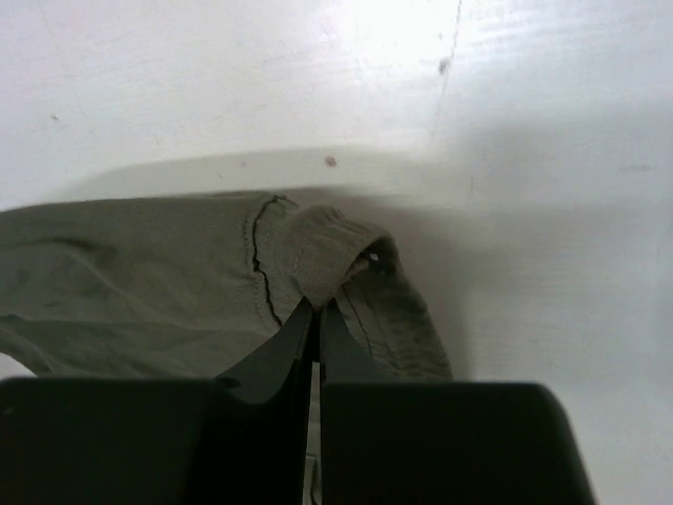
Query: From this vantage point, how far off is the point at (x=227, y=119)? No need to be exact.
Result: It's about 9 in away.
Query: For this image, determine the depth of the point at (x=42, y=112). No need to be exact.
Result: It's 11 in away.
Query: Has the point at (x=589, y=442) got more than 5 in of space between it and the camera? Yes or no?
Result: Yes.
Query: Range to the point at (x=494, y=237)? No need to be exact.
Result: Roughly 8 in.
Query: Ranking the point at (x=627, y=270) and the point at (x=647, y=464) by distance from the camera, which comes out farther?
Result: The point at (x=647, y=464) is the more distant one.
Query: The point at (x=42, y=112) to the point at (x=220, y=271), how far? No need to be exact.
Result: roughly 8 in
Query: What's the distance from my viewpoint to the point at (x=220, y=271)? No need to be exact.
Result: Close to 8 in.
